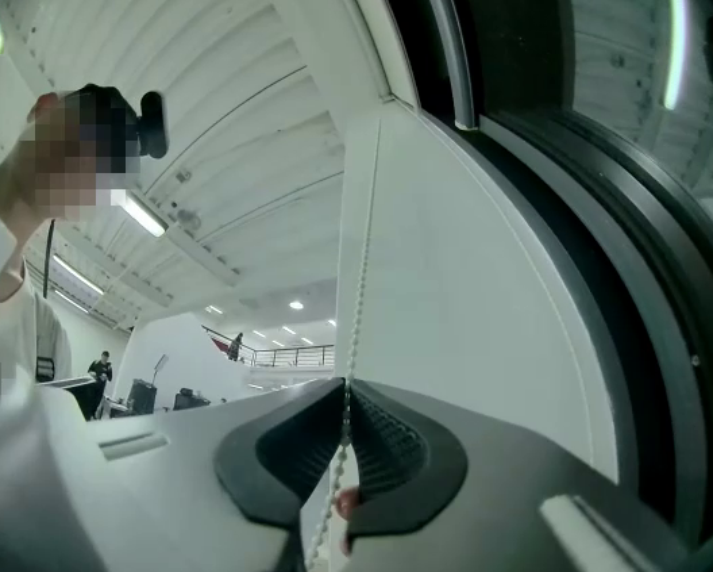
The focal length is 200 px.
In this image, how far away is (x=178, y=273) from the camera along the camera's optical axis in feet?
7.01

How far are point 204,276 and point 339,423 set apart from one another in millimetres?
2830

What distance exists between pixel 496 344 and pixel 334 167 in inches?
56.52

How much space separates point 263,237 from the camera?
176.3 cm

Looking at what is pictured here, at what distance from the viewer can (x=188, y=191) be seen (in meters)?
1.28

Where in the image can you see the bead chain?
(361, 268)

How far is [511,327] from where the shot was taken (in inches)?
6.21

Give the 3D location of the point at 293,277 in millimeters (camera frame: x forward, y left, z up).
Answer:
(1900, 603, 78)

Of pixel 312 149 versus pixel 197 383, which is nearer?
pixel 312 149

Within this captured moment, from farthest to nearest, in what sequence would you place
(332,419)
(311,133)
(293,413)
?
(311,133) > (332,419) > (293,413)

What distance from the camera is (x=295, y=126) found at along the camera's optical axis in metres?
1.01

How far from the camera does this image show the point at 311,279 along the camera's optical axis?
6.198 feet

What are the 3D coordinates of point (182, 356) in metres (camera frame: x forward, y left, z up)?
(3.428, 3.706, -1.518)

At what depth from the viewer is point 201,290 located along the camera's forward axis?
7.456 ft

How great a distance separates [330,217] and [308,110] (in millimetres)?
819

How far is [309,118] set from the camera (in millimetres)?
976

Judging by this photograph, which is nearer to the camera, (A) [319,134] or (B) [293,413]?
(B) [293,413]

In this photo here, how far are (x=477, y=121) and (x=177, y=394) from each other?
531.7 cm
